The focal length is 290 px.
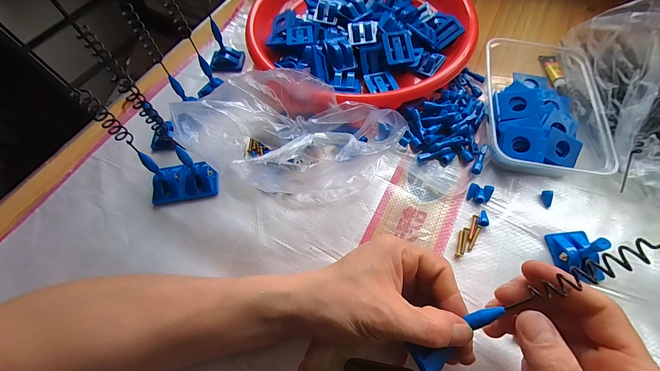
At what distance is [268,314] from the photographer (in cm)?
19.7

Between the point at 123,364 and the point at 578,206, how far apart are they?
41.5 centimetres

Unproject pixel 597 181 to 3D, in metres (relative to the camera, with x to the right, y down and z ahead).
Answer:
(0.283, -0.004, 0.301)

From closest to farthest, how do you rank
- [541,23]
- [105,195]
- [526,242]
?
[526,242]
[105,195]
[541,23]

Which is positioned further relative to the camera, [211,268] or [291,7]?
[291,7]

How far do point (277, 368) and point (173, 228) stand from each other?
173 millimetres

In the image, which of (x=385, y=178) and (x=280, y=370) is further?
(x=385, y=178)

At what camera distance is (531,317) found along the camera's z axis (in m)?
0.16

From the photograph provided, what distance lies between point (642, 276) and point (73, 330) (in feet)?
1.46

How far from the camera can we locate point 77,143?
0.35 meters

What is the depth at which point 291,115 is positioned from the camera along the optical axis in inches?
12.50

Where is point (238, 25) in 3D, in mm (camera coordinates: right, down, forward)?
(-146, -254, 454)

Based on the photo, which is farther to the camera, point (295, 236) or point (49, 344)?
point (295, 236)

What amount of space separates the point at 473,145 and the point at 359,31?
0.20 metres

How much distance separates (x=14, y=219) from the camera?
312 millimetres

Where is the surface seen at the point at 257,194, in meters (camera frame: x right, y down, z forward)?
(-0.078, 0.010, 0.306)

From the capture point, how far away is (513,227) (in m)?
0.28

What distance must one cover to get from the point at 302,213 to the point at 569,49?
0.37m

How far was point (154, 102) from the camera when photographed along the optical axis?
0.37 meters

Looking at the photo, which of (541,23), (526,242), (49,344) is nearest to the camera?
(49,344)

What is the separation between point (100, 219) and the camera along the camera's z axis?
30.0cm

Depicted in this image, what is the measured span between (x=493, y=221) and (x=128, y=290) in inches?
12.60

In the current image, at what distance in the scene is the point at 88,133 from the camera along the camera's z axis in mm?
358
